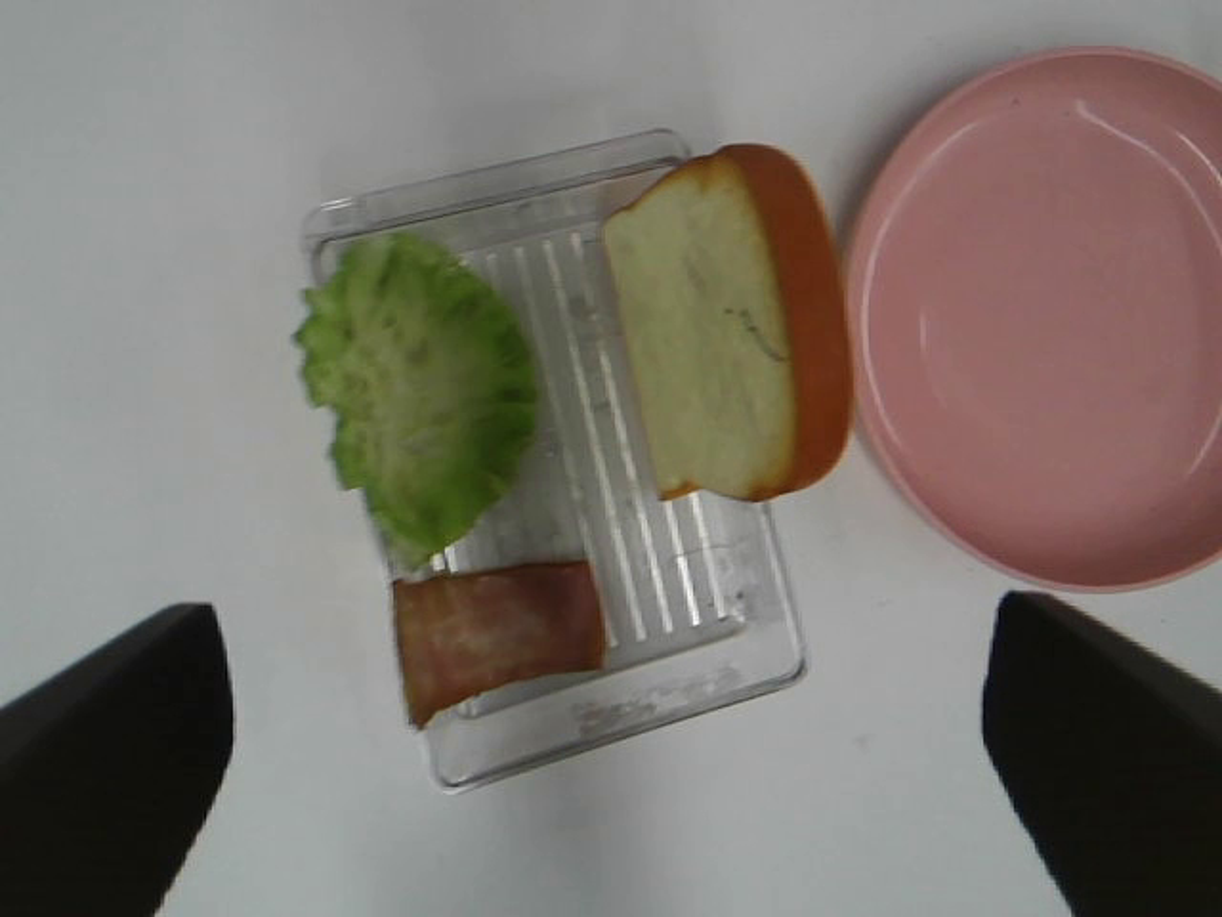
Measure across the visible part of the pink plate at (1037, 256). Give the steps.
Real span ≈ 20.1 cm
Edge pixels: (1034, 58), (1034, 579)
Span in pixels = 579 − 58 = 521 px
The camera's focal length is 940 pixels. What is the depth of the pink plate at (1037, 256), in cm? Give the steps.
Distance from the camera = focal length × real span / span in pixels = 940 × 20.1 / 521 = 36.3 cm
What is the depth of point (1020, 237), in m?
0.391
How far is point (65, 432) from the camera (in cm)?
34.5
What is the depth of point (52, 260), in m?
0.347
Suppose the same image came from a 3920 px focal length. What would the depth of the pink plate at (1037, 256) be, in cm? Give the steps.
Distance from the camera = focal length × real span / span in pixels = 3920 × 20.1 / 521 = 151.2 cm
